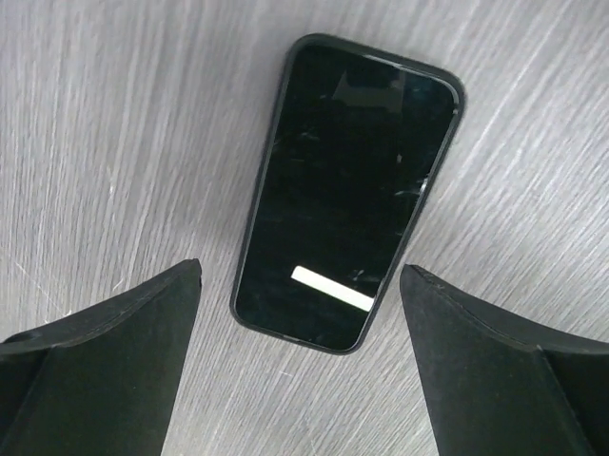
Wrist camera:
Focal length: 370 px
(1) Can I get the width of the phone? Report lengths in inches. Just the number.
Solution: 3.0
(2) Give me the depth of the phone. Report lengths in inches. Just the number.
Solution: 6.2
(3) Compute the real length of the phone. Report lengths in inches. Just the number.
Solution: 6.0
